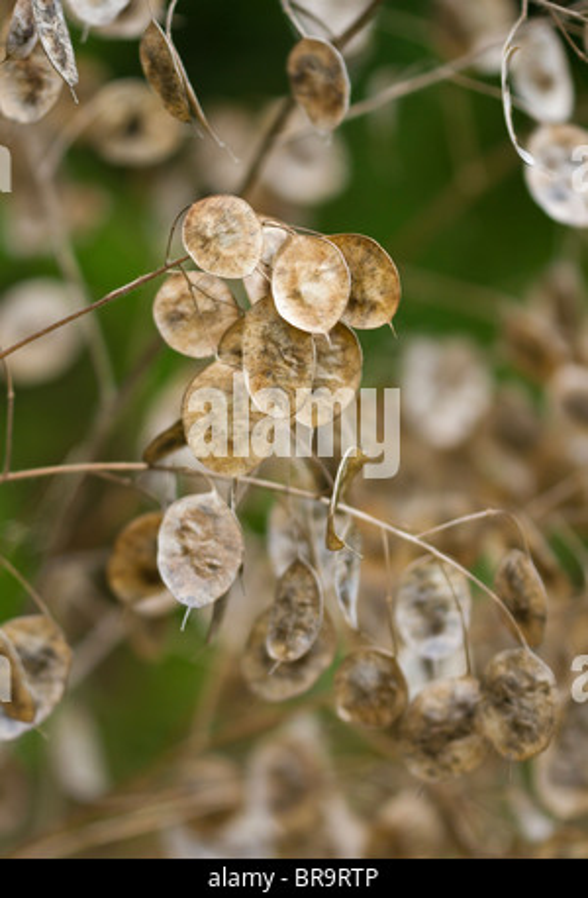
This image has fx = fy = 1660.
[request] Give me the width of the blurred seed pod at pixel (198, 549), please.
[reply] 2.9cm
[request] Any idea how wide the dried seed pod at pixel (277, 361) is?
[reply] 2.3cm
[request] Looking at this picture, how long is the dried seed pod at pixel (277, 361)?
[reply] 3.8cm
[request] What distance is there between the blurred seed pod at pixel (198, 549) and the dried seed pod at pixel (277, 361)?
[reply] 7.3cm
